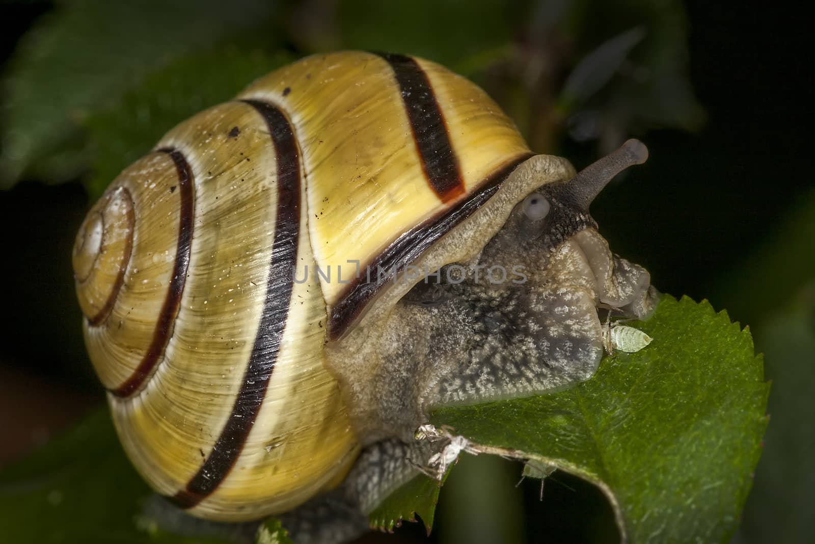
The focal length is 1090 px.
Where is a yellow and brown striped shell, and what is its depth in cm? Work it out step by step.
Pixel: (244, 258)
Opposite edges: (136, 466), (416, 58)
Size in pixels = √((416 - 136)² + (466 - 58)²) = 495 px
True size ≈ 2.0 cm
Distance = focal length · true size / size in pixels = 1090 · 2.0 / 495 = 4.4 cm
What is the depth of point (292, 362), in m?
0.043
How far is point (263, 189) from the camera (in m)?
0.044
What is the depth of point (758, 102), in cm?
5.7
